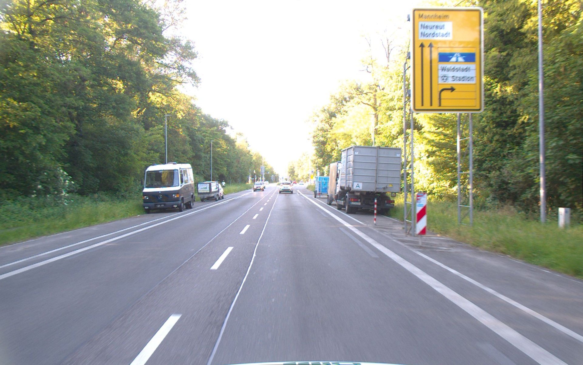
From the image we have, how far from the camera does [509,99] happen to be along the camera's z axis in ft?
74.4

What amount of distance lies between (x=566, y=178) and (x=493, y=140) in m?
5.92

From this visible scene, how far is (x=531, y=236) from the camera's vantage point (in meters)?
11.0

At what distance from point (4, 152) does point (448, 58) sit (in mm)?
21853

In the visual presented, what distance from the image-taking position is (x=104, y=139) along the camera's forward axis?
33.6 metres

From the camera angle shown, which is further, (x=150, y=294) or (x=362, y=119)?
(x=362, y=119)

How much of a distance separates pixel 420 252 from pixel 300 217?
10.3m

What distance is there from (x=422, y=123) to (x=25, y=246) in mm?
30134

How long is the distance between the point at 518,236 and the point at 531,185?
1236 centimetres

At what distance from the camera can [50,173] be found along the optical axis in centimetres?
2547

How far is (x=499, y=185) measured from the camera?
2403cm

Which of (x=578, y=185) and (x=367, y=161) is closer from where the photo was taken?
(x=578, y=185)

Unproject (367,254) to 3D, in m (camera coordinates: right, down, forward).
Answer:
(1.52, 1.51, 10.42)

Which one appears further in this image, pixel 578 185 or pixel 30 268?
pixel 578 185

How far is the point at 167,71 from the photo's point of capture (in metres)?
51.5

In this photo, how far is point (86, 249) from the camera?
1175 centimetres

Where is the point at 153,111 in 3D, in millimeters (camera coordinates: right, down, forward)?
(-15608, -7052, 53530)

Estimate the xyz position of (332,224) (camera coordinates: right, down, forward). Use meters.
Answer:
(1.32, 1.55, 17.82)

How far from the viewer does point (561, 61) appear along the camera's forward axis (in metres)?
18.7

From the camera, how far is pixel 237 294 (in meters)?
6.71

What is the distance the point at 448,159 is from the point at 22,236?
24.5 meters

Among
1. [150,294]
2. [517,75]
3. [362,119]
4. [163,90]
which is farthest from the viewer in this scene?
[362,119]

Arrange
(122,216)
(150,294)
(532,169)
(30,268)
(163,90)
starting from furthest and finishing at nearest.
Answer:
(163,90)
(122,216)
(532,169)
(30,268)
(150,294)
